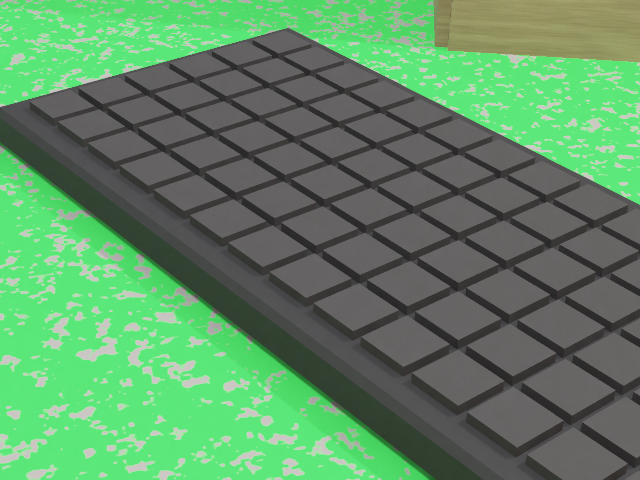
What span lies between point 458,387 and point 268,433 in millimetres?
49

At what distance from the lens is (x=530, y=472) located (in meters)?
0.292

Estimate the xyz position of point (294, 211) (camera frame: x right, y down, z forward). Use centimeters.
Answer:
(-0.8, -0.8, 38.3)

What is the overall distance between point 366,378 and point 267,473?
34 mm

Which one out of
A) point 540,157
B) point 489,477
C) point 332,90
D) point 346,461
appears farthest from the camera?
point 332,90

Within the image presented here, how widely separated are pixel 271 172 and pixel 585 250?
0.333 feet

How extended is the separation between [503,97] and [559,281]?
157 mm

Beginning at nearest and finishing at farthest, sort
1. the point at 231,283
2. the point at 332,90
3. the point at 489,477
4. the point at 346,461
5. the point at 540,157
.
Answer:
the point at 489,477 < the point at 346,461 < the point at 231,283 < the point at 540,157 < the point at 332,90

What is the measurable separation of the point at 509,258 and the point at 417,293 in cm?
3.3

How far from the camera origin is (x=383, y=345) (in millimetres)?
327

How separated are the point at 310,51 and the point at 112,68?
0.265ft

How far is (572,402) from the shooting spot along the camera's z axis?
0.310 metres

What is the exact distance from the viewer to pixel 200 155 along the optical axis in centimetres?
41.1

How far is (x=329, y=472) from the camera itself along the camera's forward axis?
0.310m

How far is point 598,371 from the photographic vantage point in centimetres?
32.1

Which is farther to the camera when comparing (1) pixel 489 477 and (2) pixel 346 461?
(2) pixel 346 461

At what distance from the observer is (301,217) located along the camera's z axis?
1.246ft

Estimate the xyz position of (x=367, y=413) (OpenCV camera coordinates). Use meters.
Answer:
(0.012, 0.043, 0.321)

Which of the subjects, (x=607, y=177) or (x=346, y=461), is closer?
(x=346, y=461)

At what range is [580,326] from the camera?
0.337 metres

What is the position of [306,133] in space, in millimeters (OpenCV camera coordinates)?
(-4, -35, 428)

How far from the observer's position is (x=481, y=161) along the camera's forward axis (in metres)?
0.415
